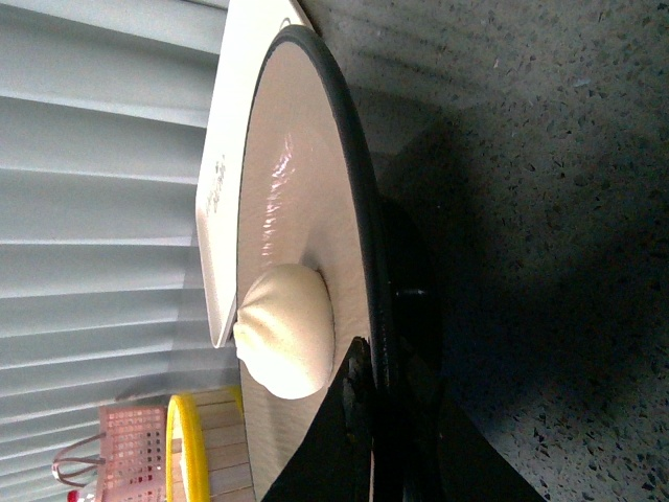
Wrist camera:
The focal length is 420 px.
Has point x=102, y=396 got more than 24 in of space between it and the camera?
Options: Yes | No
Yes

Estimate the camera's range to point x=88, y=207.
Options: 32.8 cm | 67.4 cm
67.4 cm

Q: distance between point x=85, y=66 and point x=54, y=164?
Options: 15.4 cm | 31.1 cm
15.4 cm

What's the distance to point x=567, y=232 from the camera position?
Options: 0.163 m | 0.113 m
0.113 m

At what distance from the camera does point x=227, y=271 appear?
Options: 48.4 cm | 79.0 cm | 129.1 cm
48.4 cm

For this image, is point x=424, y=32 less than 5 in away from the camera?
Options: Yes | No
No

